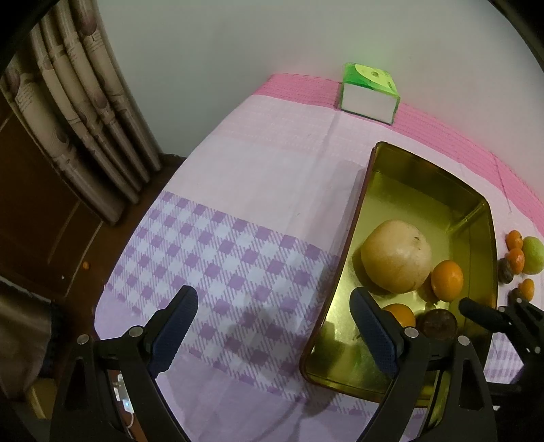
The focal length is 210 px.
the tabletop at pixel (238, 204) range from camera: 21.5cm
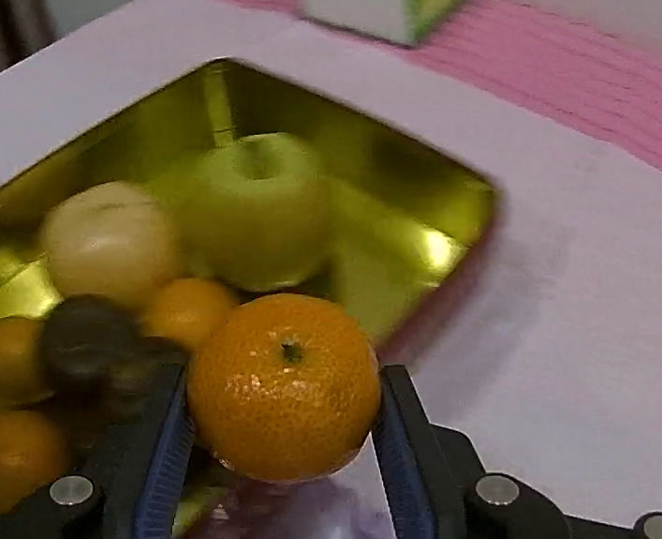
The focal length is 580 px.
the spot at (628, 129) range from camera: 31.9cm
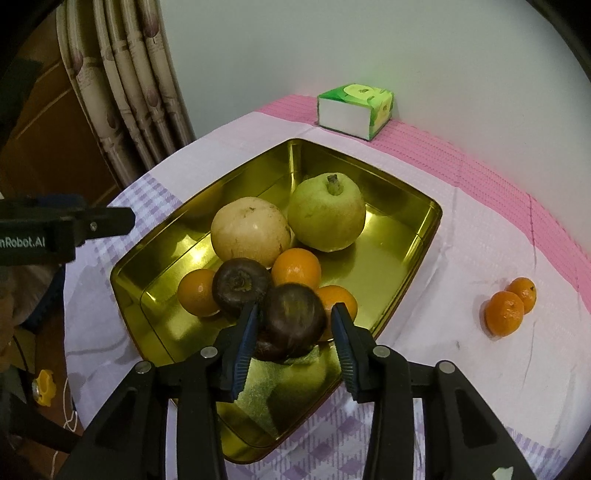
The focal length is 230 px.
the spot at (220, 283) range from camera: 13.8cm
